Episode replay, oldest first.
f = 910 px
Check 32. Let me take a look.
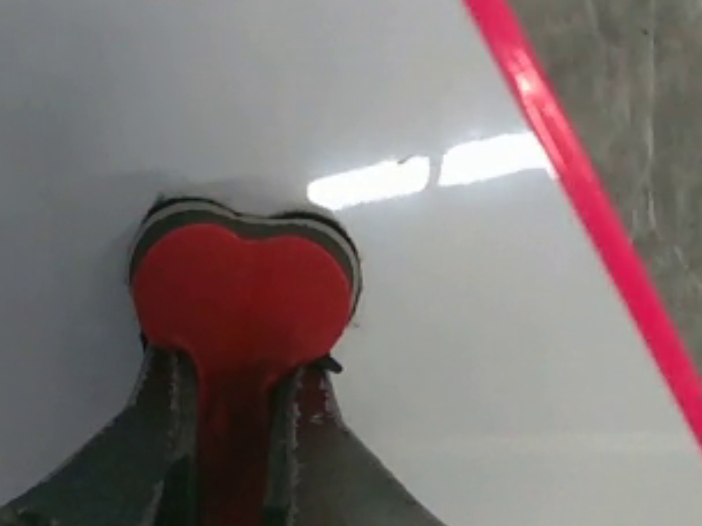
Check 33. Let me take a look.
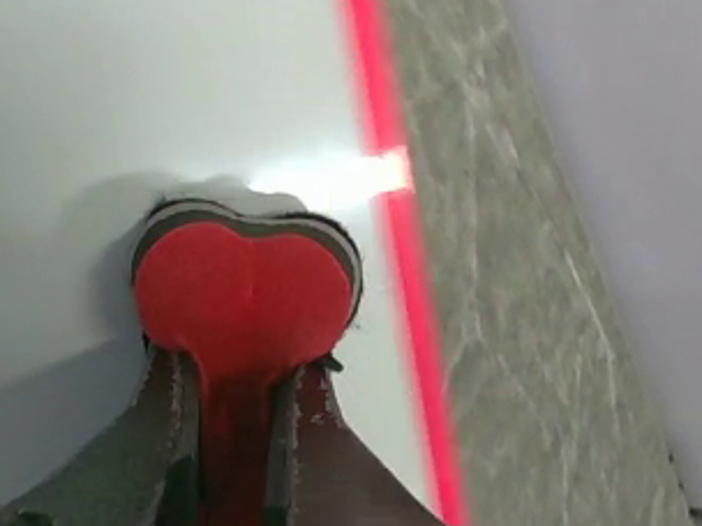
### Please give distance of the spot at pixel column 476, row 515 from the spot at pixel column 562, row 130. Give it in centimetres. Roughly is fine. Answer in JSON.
{"result_cm": 34}

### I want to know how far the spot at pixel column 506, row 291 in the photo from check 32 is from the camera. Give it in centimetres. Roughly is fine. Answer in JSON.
{"result_cm": 16}

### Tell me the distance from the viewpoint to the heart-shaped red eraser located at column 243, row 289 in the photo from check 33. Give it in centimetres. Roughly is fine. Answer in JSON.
{"result_cm": 13}

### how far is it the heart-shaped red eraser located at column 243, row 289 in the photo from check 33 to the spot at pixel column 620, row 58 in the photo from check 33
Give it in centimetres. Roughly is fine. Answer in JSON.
{"result_cm": 64}

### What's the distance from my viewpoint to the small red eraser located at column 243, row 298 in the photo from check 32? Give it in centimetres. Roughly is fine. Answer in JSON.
{"result_cm": 13}

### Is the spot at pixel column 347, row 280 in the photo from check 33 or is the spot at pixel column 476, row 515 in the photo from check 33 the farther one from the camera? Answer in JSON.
{"result": "spot at pixel column 476, row 515 in the photo from check 33"}

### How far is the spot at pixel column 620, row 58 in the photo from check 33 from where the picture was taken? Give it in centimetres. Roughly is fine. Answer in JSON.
{"result_cm": 71}

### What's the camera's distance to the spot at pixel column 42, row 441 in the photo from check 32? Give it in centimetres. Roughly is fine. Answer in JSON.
{"result_cm": 15}

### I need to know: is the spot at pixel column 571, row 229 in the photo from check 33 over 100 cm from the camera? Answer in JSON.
{"result": false}

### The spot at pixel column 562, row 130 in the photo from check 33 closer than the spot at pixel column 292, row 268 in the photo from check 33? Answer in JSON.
{"result": false}

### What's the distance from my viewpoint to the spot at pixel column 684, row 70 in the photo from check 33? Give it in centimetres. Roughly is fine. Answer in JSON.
{"result_cm": 68}

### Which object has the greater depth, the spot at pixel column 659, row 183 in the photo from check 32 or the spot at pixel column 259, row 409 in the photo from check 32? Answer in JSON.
{"result": "spot at pixel column 659, row 183 in the photo from check 32"}

